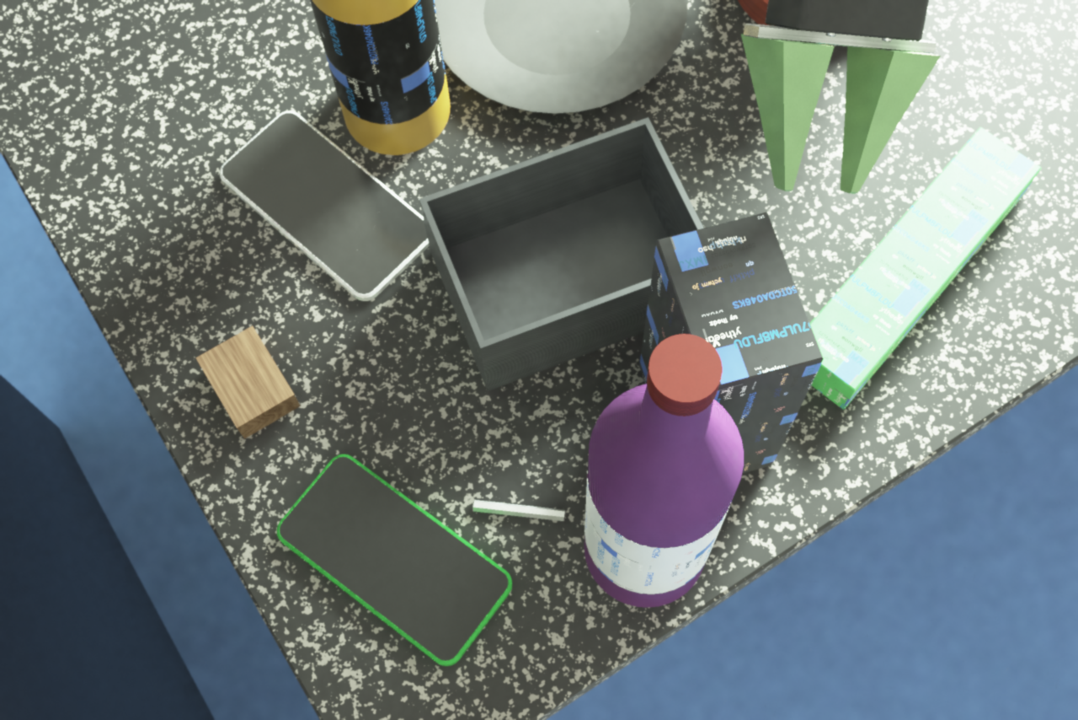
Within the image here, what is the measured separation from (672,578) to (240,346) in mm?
319

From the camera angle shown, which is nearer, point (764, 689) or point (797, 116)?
point (797, 116)

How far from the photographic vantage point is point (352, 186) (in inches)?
35.63

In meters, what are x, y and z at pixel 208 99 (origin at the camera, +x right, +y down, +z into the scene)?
(-0.238, -0.188, 0.944)

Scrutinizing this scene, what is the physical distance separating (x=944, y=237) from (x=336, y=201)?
0.406m

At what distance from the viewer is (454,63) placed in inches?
36.61

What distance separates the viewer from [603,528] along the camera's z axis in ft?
2.235

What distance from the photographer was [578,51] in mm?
948

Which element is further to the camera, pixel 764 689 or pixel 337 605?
pixel 764 689

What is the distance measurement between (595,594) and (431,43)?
0.363 meters

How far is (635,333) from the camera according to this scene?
864 millimetres

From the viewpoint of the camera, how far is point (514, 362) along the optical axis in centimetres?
83.0

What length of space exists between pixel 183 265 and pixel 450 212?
0.193m

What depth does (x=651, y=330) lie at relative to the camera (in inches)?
30.65

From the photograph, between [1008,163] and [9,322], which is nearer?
[1008,163]

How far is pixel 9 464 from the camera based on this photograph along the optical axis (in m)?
1.397

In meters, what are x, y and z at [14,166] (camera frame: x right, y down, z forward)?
(-0.370, -0.137, 0.926)

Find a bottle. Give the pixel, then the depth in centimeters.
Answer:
(661, 477), 60.2 centimeters
